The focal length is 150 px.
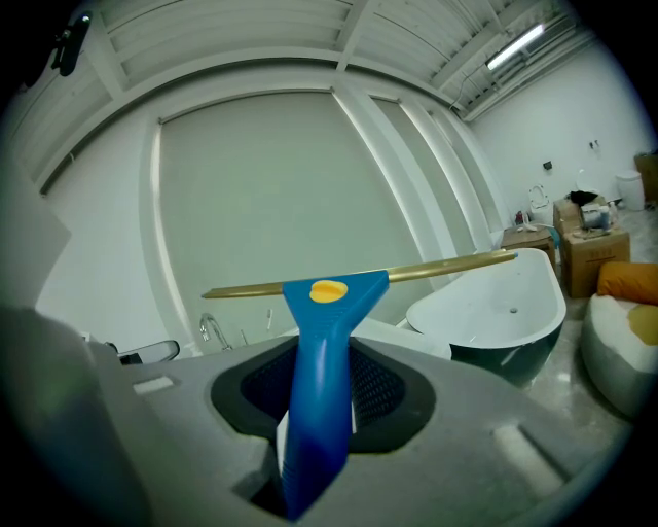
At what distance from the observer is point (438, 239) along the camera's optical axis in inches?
36.92

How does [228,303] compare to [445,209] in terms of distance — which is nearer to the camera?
[228,303]

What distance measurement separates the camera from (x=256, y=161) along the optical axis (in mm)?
802

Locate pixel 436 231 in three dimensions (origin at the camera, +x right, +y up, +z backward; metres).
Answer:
(0.746, 0.210, -0.940)

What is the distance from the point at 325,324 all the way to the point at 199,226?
91.8 centimetres

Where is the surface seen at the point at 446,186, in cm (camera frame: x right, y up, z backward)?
(126.9, 80.2, -134.0)

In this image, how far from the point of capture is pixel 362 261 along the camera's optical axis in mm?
915

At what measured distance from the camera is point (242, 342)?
0.661 meters

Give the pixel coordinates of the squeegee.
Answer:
[321, 350]

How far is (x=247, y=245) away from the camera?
738mm

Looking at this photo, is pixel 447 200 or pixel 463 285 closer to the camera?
pixel 463 285

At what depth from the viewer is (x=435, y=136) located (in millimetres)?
1255

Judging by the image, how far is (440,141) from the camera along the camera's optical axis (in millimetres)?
1241

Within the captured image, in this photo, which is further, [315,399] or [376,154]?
[376,154]

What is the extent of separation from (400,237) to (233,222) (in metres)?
1.043

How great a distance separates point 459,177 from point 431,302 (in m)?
1.454

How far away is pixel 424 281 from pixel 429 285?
0.231 ft

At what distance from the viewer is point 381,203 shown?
101.9 cm
